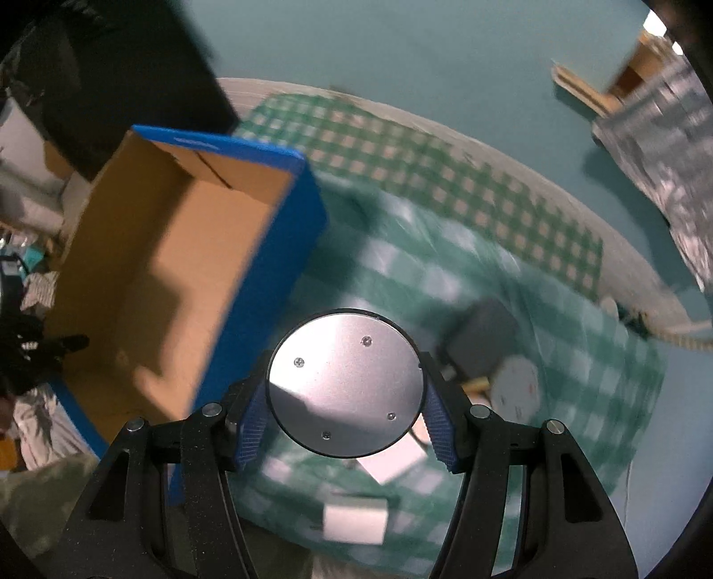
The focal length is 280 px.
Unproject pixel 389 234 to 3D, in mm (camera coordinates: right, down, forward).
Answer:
(42, -51, 257)

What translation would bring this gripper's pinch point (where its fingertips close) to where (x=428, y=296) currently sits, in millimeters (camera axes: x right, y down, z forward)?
(75, -29, 115)

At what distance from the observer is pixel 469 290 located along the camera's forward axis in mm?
242

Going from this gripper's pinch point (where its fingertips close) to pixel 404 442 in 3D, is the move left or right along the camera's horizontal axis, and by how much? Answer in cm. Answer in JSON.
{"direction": "right", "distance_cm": 4.8}

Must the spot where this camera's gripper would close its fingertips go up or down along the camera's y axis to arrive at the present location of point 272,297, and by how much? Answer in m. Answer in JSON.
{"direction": "up", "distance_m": 0.029}

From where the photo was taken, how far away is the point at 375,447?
8.8 centimetres

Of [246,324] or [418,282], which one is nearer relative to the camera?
[246,324]

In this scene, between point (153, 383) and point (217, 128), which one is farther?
point (217, 128)

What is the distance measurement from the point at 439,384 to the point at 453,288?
173mm

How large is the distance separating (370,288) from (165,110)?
919mm

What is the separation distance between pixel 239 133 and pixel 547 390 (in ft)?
3.02

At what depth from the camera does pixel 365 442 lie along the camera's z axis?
0.09 m

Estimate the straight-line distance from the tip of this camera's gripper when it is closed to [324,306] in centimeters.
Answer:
12.5

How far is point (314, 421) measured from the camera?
0.294ft

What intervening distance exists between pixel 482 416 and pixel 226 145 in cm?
22.2

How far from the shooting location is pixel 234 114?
0.91 meters

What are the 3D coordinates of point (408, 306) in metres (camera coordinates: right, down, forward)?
(0.057, 0.016, 0.245)

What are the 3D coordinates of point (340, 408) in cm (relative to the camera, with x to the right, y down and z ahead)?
(-0.2, 4.2, 9.0)

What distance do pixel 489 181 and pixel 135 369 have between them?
2.636ft

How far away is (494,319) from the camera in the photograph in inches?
7.88

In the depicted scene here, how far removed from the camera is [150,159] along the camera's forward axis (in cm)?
21.8

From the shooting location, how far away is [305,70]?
1.931 ft

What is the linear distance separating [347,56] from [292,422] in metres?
0.73

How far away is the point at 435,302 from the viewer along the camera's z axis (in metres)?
0.24

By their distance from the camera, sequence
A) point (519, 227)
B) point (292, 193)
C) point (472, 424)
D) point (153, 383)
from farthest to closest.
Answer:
point (519, 227) > point (153, 383) > point (292, 193) > point (472, 424)

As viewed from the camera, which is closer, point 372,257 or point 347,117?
point 372,257

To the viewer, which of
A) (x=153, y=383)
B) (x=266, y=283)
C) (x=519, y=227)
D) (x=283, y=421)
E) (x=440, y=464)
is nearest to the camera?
(x=283, y=421)
